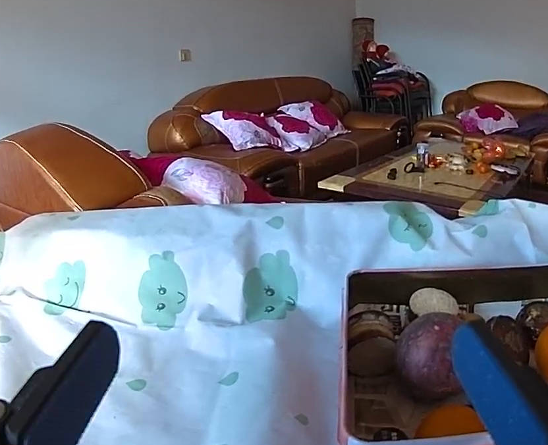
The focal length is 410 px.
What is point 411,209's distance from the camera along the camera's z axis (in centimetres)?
33.4

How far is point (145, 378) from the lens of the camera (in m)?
0.244

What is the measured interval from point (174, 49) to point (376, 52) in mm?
2336

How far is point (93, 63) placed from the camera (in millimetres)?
2183

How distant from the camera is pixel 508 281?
0.853ft

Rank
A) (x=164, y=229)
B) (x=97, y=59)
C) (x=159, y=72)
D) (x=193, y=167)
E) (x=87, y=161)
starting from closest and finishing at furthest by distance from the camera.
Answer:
1. (x=164, y=229)
2. (x=87, y=161)
3. (x=193, y=167)
4. (x=97, y=59)
5. (x=159, y=72)

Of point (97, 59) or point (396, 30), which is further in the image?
point (396, 30)

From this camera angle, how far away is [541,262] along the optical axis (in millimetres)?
274

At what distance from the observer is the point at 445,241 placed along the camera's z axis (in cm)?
29.3

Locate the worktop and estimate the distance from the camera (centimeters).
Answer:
(230,392), 22.3 centimeters

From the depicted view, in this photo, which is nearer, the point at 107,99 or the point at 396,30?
the point at 107,99

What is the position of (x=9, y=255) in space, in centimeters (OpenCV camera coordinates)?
(-27.0, 3.5, 34.7)

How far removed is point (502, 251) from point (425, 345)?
140 mm

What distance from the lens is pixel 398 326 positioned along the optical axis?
27.1 centimetres

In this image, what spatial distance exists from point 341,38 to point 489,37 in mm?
1646

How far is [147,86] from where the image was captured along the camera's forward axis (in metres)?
2.536

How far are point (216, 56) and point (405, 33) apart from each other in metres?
2.356

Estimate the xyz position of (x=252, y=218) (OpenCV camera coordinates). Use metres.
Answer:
(-0.018, -0.003, 0.331)

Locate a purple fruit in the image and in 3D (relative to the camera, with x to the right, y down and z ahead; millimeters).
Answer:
(428,355), at (81, 71, 195)
